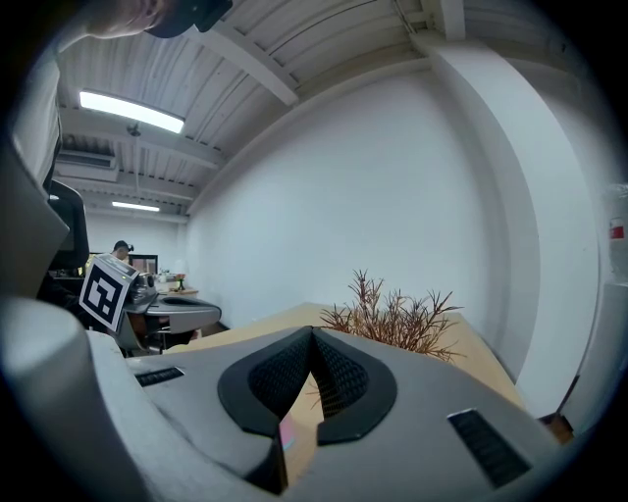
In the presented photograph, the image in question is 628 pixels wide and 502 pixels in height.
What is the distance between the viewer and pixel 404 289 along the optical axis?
70.7 centimetres

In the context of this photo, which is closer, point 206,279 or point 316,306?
point 316,306

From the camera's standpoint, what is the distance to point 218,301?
5.984 feet

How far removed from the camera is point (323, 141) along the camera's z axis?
3.096ft

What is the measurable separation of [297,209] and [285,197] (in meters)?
0.175

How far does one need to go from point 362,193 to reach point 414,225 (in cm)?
34.0

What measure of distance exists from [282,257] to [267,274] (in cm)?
23.4

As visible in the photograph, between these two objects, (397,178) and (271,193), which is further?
(271,193)

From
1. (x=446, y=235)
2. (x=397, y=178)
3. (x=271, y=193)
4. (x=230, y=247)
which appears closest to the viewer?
(x=446, y=235)

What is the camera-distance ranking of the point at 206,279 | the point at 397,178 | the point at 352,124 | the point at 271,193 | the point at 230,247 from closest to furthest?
the point at 397,178, the point at 352,124, the point at 271,193, the point at 230,247, the point at 206,279

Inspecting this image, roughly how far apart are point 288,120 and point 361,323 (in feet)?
5.439

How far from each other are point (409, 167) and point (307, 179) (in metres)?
0.670

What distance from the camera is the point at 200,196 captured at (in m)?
2.234

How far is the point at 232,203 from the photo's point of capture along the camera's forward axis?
156.7 centimetres

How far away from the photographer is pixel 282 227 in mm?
1142

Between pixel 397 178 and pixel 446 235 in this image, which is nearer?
pixel 446 235

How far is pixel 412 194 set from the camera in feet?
2.219

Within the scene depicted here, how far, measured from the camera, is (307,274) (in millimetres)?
1022

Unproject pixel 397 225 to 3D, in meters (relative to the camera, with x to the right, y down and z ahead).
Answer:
(0.442, -0.125, 0.725)

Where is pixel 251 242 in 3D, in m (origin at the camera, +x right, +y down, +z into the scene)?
(-0.603, -0.064, 1.351)

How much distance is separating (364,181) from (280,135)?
3.248ft

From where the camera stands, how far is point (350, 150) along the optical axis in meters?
0.843

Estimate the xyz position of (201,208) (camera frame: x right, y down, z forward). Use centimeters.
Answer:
(-197.6, -71.8, 217.5)
